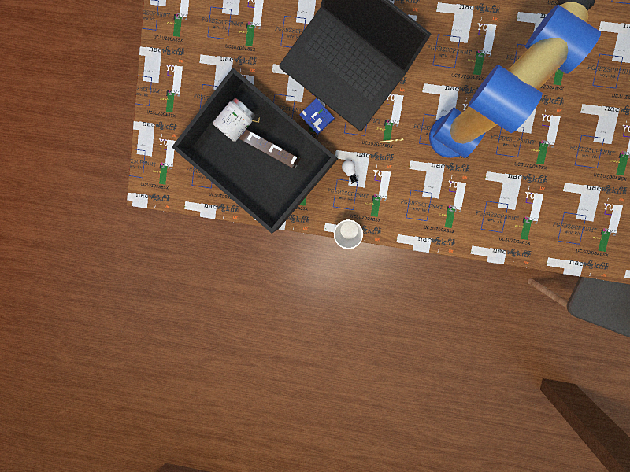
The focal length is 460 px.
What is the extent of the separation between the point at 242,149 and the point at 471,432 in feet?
6.13

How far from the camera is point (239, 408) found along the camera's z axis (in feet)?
8.09

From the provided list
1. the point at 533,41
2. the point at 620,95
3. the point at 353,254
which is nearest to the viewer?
the point at 533,41

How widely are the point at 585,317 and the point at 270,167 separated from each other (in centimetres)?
133.6

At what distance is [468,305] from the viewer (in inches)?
89.61

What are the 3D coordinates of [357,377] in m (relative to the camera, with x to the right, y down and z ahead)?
(0.222, 0.730, 2.380)

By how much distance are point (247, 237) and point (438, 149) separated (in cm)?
121.2

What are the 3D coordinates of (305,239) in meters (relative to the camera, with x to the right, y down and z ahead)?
(-0.049, 0.018, 2.312)

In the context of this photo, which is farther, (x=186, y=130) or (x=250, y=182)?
(x=250, y=182)

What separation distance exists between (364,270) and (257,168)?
3.277ft

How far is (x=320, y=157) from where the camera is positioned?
1.47 metres

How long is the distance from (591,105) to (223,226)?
165.1 centimetres

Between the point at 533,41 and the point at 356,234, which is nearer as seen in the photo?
the point at 533,41

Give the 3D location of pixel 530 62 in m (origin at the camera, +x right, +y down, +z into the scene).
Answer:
(0.449, -0.362, 0.960)

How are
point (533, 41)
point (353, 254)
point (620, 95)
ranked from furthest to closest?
point (353, 254) → point (620, 95) → point (533, 41)

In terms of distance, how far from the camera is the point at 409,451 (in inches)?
94.73

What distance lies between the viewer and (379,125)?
56.71 inches

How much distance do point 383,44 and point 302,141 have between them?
375 millimetres

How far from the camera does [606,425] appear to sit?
6.182ft

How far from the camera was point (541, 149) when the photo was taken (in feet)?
4.61

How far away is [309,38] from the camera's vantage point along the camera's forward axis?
1415mm

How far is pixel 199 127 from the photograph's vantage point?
1.43 m

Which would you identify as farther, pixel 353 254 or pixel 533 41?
pixel 353 254
